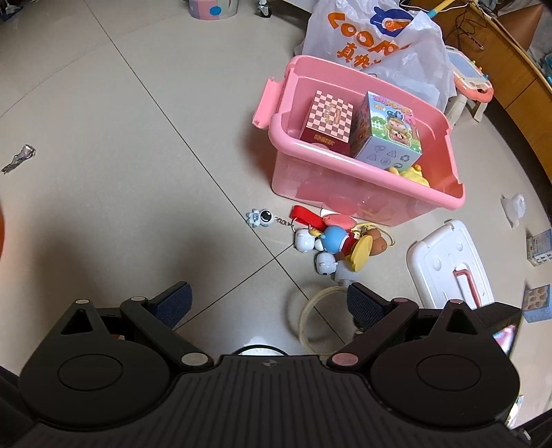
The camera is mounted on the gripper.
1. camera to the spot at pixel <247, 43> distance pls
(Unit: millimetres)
550
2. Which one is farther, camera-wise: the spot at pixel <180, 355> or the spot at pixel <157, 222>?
spot at pixel <157, 222>
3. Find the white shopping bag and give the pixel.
<376, 38>
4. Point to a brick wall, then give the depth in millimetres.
Brick wall not visible
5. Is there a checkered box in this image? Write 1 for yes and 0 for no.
1
